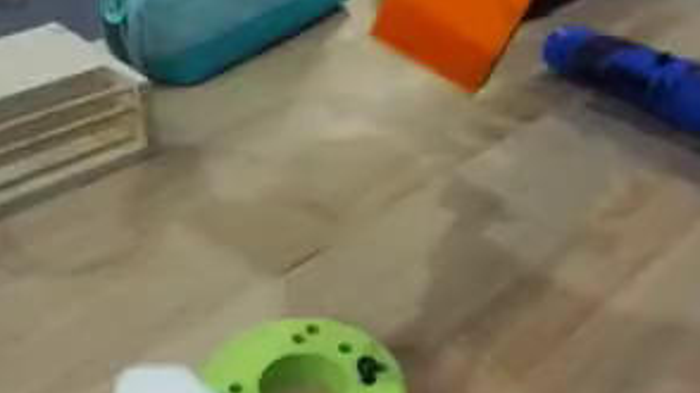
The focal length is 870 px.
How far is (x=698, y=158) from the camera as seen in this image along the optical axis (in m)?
0.569

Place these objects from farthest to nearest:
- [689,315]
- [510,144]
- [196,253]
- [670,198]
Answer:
[510,144], [670,198], [196,253], [689,315]

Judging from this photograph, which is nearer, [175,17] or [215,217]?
[215,217]

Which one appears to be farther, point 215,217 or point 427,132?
point 427,132

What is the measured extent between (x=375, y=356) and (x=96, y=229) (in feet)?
0.636

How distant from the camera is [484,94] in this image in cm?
63.6

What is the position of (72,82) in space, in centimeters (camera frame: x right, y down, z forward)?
(-16.5, -6.7, 52.7)

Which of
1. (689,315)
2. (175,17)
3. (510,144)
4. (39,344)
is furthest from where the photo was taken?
(175,17)

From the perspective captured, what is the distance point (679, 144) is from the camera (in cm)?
58.3

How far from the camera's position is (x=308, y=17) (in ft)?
2.351

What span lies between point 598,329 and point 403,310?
0.098 metres

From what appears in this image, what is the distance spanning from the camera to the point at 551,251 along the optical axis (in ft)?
1.576

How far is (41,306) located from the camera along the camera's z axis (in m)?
0.432

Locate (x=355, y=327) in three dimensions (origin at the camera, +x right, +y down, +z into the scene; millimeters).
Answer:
(3, 65, 424)

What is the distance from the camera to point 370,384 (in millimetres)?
365

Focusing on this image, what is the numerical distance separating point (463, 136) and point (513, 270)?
5.69 inches

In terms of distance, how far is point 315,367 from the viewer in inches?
15.01

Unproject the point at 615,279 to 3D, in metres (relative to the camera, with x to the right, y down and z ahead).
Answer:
(0.143, 0.045, 0.461)

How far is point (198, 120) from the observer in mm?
594

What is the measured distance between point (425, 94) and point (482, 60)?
36.6 cm

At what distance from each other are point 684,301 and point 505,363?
4.41 inches

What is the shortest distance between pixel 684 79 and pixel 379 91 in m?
0.208
